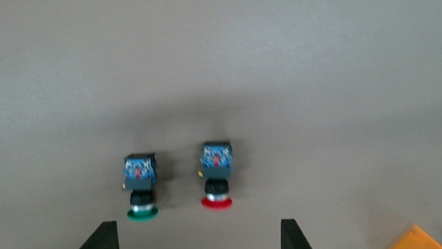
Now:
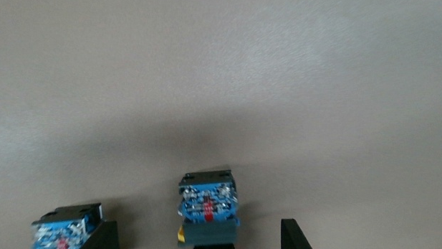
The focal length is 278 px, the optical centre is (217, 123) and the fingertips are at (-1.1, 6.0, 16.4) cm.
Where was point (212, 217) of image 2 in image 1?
[218, 164]
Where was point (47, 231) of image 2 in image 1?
[130, 163]
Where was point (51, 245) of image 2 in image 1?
[132, 171]
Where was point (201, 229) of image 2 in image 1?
[212, 170]
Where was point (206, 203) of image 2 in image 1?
[215, 157]
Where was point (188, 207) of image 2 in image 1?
[206, 158]
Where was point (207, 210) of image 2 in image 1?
[215, 161]
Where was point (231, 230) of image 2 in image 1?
[227, 172]
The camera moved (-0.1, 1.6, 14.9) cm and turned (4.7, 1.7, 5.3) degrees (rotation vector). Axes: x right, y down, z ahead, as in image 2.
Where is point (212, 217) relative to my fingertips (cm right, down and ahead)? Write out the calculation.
Match in image 1: (218, 164)
Lens distortion: small
Corrected for the turn = (218, 164) rotated by (-4.7, -1.7, -5.3) degrees = (215, 188)
Disparity in y = 188 - 217 = -29 px
Pixels from centre = 188 - 123 = 65 px
Depth = (focal length · move down - pixels from centre · move ahead) / disparity = (278 · 1.6 - 65 · 14.9) / (-29) = (444.8 - 968.5) / (-29) = -523.7 / (-29) = 18.1 cm
Right of the camera = (x - centre x) · depth / focal length = (212 - 217) · 18.1 / 278 = -0.3 cm
Down from the camera = (y - centre y) · depth / focal length = (217 - 123) · 18.1 / 278 = 6.1 cm
From the fingertips = (right, down, depth) - fingertips = (-0.3, 6.1, 18.1) - (-1.1, 6.0, 16.4) = (0.8, 0.1, 1.7) cm
Would closing now pinch that exact spot? no
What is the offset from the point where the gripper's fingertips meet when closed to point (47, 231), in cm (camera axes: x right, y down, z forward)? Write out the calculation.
Match in image 1: (130, 163)
Lens distortion: small
Corrected for the turn = (130, 163) rotated by (-4.7, -1.7, -5.3) degrees = (125, 196)
Disparity in x = 125 - 47 = 78 px
Pixels from centre = 125 - 217 = -92 px
Depth = (focal length · move right - pixels from centre · move ahead) / disparity = (278 · (-0.1) - (-92) · 14.9) / 78 = (-27.8 - (-1370.8)) / 78 = 1343 / 78 = 17.2 cm
Right of the camera ≈ -10.7 cm
Down from the camera ≈ 6.7 cm
From the fingertips = (right, down, depth) - fingertips = (-10.7, 6.7, 17.2) - (-1.1, 6.0, 16.4) = (-9.6, 0.7, 0.8) cm
Would closing now pinch that exact spot? no
